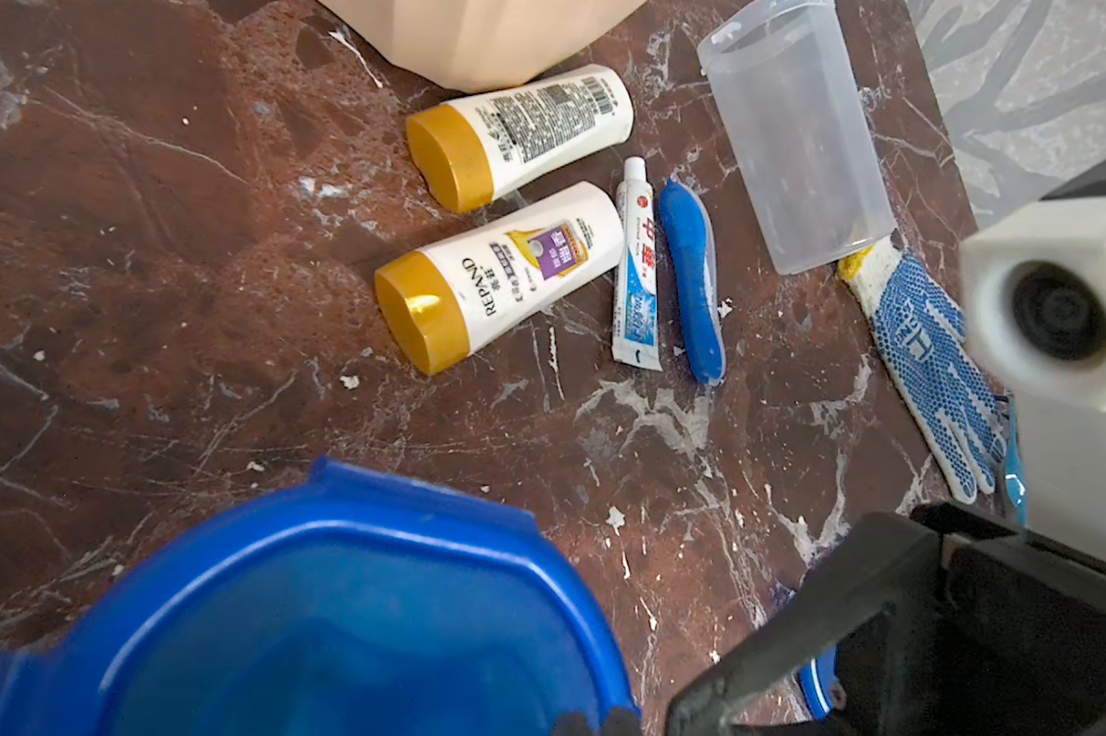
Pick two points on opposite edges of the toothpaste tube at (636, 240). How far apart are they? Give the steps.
Actual size ≈ 10.7 cm
Endpoints: (636, 157), (636, 367)
Size in pixels = 367 − 157 = 210 px
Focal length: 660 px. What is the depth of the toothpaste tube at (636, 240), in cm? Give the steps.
Depth = focal length × actual size / size in pixels = 660 × 10.7 / 210 = 33.6 cm
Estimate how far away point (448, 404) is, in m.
0.264
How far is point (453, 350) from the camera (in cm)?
25.1
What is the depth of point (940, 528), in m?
0.180
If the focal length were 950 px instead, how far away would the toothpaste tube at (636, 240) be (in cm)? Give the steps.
Depth = focal length × actual size / size in pixels = 950 × 10.7 / 210 = 48.4 cm
